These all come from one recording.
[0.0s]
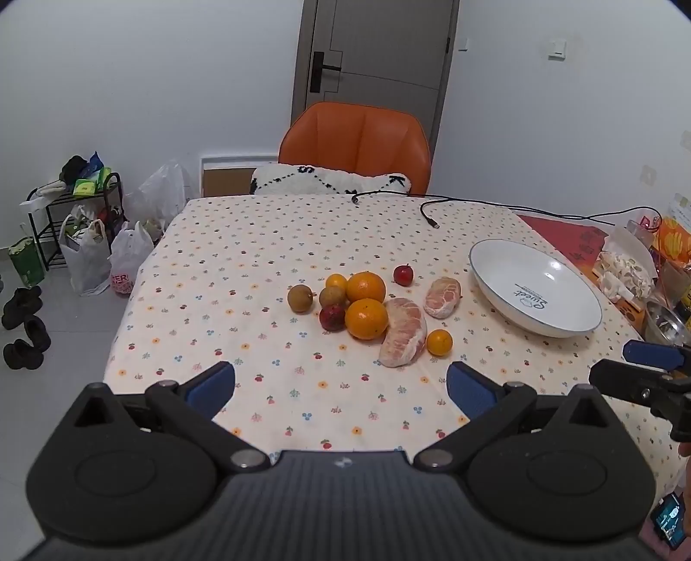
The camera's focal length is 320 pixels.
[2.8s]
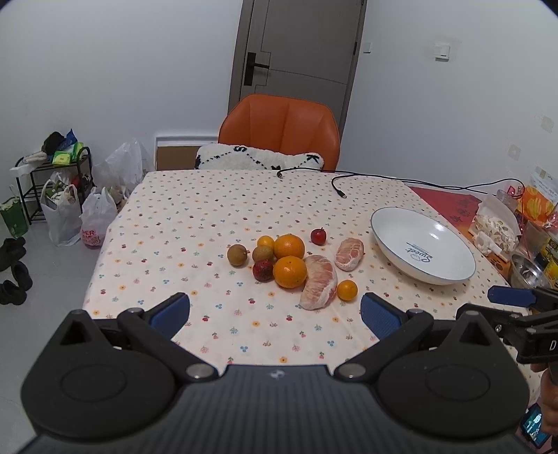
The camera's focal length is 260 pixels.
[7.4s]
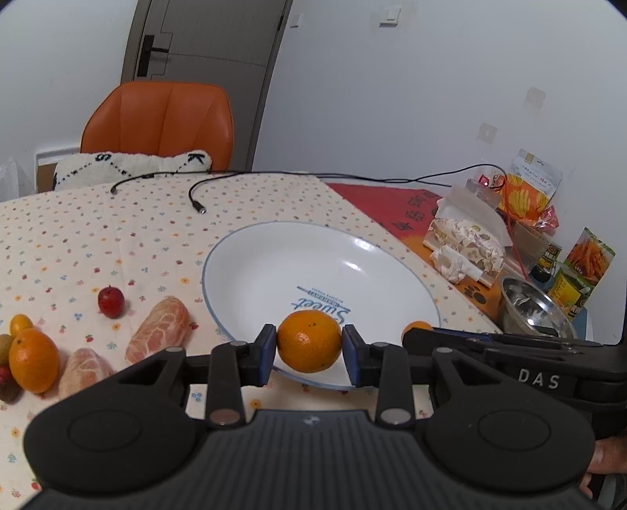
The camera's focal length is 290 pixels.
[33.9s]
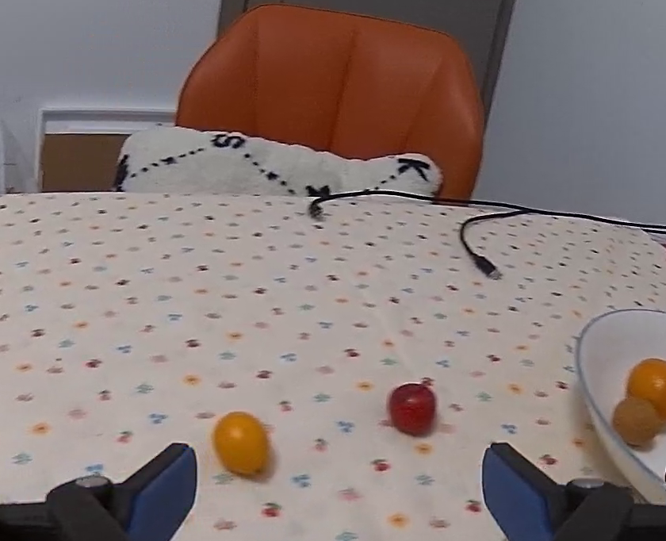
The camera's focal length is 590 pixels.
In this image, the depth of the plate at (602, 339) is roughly 325 millimeters.
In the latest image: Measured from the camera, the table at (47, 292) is 341 millimeters away.
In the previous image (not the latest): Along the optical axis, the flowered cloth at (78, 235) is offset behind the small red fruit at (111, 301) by 71 millimeters.
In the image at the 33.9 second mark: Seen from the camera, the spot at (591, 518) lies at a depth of 83 millimeters.
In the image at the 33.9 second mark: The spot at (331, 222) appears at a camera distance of 505 millimeters.
